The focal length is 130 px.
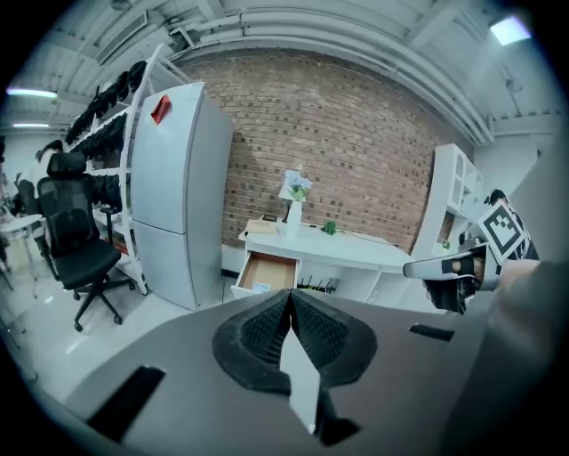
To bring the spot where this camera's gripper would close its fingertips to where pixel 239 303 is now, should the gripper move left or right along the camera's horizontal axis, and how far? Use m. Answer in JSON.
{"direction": "left", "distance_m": 0.039}

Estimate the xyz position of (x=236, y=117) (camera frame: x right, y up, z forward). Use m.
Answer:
(-0.450, 1.004, 0.990)

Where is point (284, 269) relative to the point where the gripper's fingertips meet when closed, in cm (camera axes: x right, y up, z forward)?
(-2.0, -21.9, 72.0)

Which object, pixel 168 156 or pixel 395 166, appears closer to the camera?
pixel 168 156

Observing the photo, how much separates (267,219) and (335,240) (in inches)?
21.30

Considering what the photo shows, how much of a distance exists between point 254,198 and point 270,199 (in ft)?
0.486

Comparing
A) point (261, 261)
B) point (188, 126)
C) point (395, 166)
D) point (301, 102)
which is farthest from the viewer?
point (395, 166)

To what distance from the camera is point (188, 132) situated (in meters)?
0.507

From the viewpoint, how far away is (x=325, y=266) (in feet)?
4.076

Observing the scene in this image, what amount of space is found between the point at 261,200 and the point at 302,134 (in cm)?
69.3

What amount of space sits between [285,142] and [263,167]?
0.985 ft

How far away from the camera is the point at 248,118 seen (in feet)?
3.263

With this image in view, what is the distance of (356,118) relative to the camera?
96.6 centimetres

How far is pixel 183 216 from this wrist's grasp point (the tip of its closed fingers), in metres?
0.806

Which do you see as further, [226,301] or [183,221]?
[226,301]

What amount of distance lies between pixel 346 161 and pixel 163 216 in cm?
145.0

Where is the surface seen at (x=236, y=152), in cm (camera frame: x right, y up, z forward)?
(-45.2, 66.9, 108.5)

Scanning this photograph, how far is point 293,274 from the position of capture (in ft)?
2.641

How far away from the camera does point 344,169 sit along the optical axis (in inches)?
43.60

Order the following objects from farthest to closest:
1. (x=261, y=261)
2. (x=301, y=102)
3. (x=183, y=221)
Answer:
(x=301, y=102) → (x=261, y=261) → (x=183, y=221)

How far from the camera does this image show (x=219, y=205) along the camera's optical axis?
106.6 centimetres

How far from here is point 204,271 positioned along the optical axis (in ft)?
3.214

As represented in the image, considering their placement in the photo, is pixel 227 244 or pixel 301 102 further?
pixel 227 244

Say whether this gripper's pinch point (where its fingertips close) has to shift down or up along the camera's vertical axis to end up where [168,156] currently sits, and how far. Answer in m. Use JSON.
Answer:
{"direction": "up", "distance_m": 0.431}

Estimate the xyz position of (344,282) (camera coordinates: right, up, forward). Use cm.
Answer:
(55.7, -53.6, 116.6)

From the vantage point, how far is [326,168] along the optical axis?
3.649ft

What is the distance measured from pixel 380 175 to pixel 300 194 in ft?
3.329
